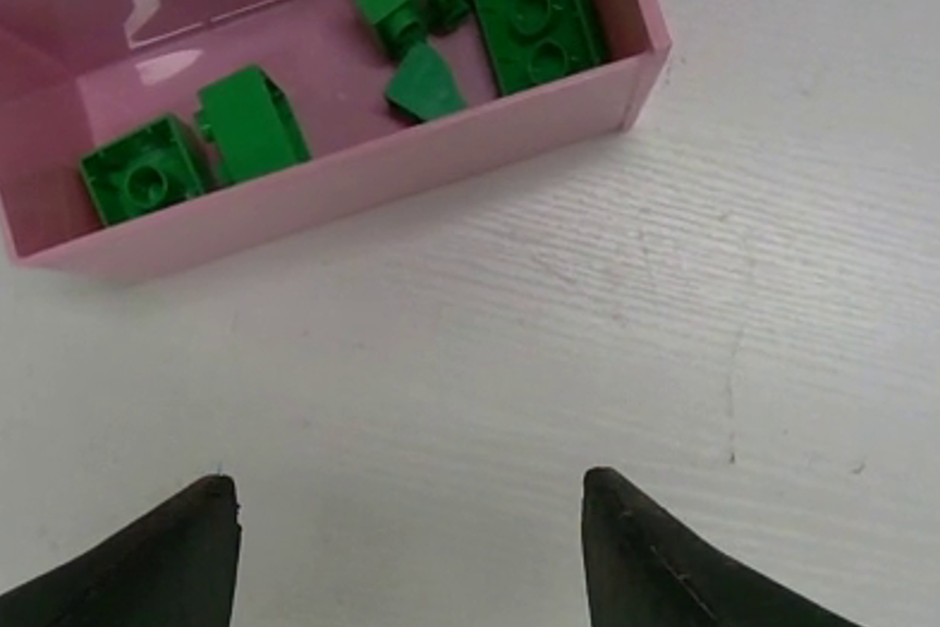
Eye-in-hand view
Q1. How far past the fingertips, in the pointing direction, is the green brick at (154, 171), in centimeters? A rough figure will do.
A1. 15 centimeters more.

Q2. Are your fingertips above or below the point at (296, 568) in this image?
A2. In the image, the fingertips are above the point at (296, 568).

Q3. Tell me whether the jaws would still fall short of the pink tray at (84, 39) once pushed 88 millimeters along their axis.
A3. yep

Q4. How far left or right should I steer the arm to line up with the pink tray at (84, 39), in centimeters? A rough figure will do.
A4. 10 centimeters to the left, approximately.

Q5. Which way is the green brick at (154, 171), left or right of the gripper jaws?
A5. From what I can see, left.

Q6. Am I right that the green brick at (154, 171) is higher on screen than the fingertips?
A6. Yep.

